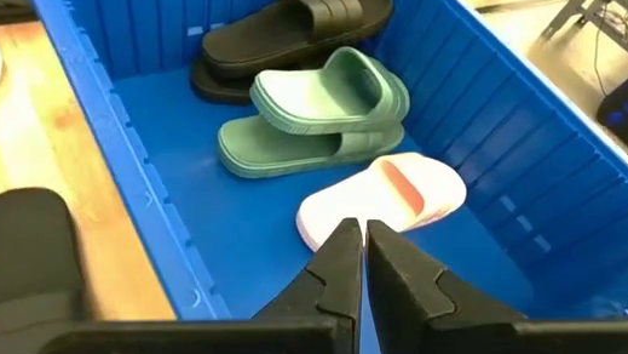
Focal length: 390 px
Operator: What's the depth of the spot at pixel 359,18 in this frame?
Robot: about 51.5 centimetres
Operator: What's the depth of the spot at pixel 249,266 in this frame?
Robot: about 43.1 centimetres
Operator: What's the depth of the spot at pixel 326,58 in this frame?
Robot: about 53.9 centimetres
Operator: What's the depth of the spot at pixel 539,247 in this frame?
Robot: about 48.9 centimetres
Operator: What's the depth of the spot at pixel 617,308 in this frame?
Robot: about 30.5 centimetres
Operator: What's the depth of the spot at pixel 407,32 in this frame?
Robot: about 54.9 centimetres
